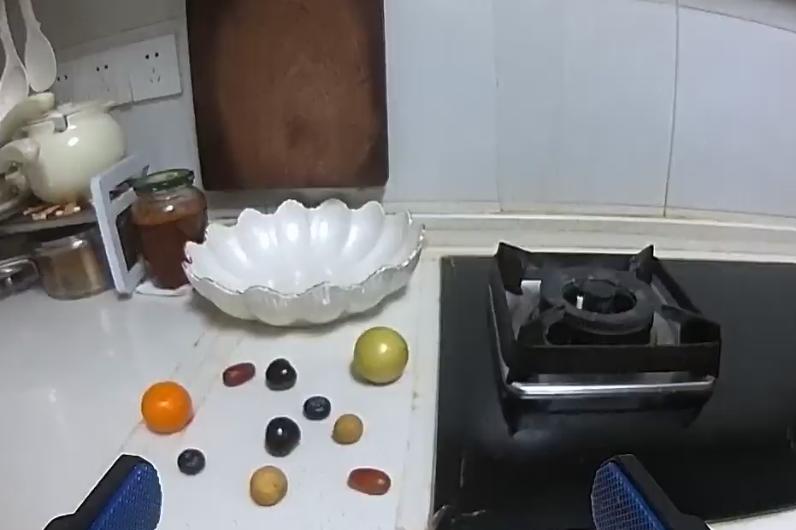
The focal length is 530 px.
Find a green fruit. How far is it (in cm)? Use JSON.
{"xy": [380, 351], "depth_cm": 44.5}
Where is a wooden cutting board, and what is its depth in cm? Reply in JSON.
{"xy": [285, 8], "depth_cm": 59.3}
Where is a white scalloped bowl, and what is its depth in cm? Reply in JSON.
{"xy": [295, 266], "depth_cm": 68.9}
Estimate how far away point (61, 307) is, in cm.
64.5
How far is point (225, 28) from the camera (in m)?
0.613
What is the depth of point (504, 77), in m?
0.633
